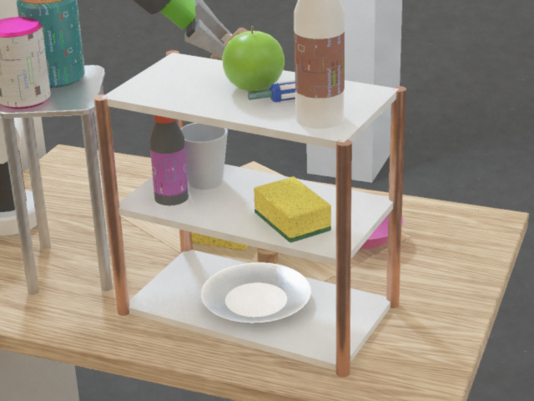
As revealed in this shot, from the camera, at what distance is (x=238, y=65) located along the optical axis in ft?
4.672

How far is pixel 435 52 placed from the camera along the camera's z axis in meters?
4.517

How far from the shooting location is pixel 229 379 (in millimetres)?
1473

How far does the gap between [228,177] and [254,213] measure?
0.117 m

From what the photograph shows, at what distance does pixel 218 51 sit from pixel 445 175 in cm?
191.8

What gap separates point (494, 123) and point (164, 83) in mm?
2566

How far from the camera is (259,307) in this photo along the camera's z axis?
1.595 m

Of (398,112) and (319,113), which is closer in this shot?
(319,113)

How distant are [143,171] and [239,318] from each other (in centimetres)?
55.4

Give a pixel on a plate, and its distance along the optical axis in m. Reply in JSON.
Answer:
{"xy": [255, 292], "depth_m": 1.629}

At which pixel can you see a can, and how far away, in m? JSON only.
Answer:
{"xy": [22, 63], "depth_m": 1.502}

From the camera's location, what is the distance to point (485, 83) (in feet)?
13.798

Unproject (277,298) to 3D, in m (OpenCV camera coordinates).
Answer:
(0.015, 0.142, 1.613)

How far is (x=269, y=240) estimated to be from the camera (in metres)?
1.446

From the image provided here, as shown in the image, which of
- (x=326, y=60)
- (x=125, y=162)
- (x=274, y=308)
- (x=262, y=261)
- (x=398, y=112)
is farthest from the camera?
(x=125, y=162)

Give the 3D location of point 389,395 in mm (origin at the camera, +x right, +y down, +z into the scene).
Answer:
(157, 251, 1434)

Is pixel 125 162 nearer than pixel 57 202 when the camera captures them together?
No

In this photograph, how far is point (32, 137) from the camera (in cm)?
170.1

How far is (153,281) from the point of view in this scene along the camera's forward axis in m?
1.671
